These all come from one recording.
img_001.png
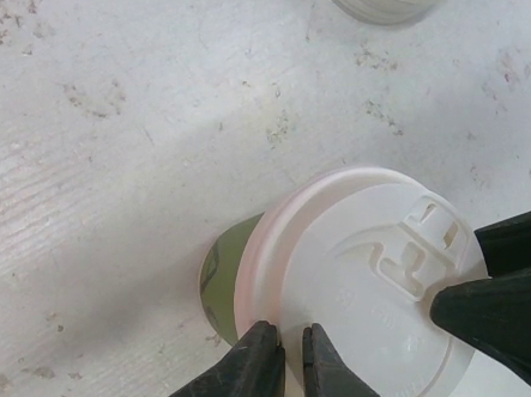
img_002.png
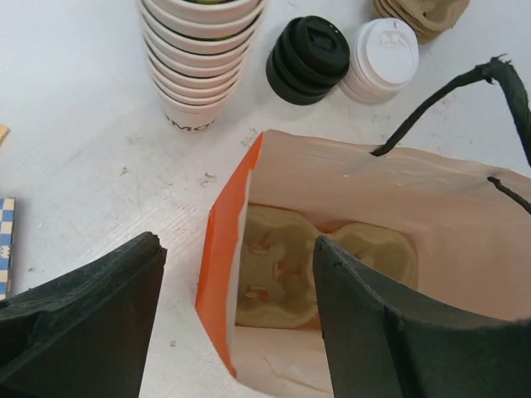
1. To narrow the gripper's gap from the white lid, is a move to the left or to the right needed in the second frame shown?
right
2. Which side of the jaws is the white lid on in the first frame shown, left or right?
right
